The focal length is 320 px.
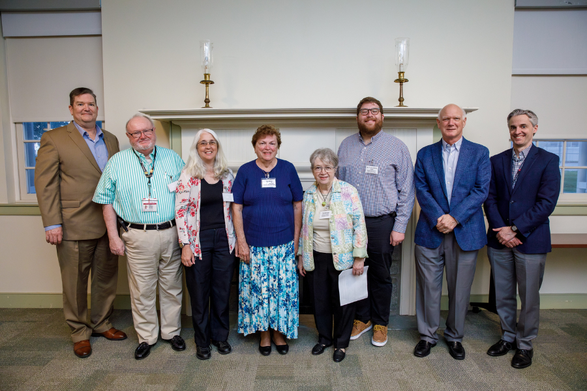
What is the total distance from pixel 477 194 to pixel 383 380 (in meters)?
1.39

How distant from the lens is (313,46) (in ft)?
9.59

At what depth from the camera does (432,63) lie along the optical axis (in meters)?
2.94

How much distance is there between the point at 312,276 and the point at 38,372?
1.96m

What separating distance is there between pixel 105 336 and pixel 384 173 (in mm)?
2579

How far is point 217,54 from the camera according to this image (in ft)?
9.68

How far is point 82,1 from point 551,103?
4.56m

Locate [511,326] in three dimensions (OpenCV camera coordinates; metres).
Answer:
(1.60, 0.97, 2.38)

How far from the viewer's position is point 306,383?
6.68 ft

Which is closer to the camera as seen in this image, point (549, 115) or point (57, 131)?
point (57, 131)

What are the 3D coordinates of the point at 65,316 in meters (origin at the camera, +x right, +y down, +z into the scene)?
(-1.74, 0.92, 2.46)

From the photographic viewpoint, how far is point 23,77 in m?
3.21

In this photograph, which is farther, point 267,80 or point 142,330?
point 267,80

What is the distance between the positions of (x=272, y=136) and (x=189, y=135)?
3.49 ft

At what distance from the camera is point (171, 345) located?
2.49 metres

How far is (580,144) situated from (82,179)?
456cm

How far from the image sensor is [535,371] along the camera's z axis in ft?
7.09

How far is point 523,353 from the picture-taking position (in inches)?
88.7

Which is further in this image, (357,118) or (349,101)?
(349,101)

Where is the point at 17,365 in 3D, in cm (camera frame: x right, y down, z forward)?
(-192, 119, 225)

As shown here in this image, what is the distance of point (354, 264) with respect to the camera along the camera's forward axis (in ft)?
7.25
